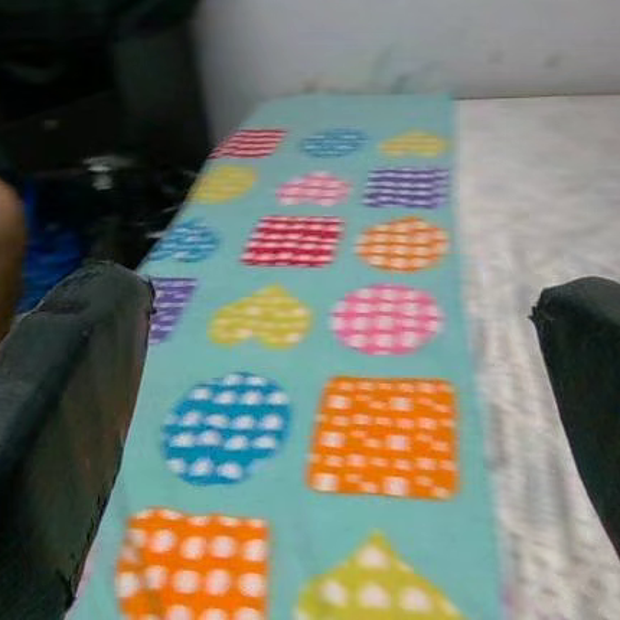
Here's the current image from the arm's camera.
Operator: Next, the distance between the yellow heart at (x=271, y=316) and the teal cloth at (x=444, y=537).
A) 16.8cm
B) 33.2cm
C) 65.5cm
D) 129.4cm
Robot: B)
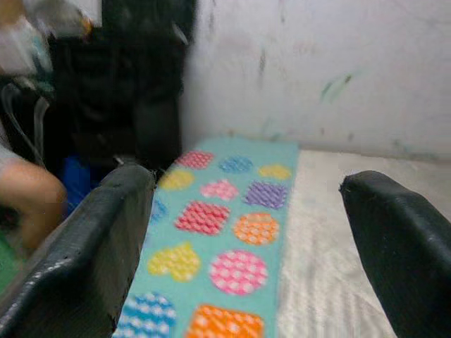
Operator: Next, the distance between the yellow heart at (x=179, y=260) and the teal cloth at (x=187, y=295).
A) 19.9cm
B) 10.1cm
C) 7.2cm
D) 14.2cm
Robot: B)
